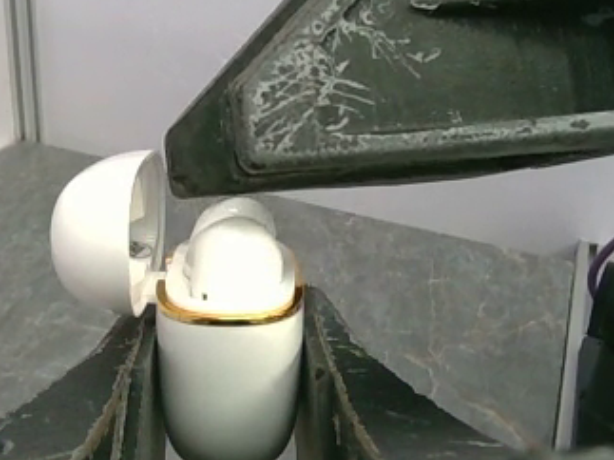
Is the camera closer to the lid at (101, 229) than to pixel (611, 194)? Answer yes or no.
yes
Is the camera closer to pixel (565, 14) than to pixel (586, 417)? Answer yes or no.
yes
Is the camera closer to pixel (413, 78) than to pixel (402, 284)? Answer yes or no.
yes
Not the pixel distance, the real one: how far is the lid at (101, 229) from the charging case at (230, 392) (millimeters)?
about 29 mm
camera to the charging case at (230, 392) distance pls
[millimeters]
about 105 mm
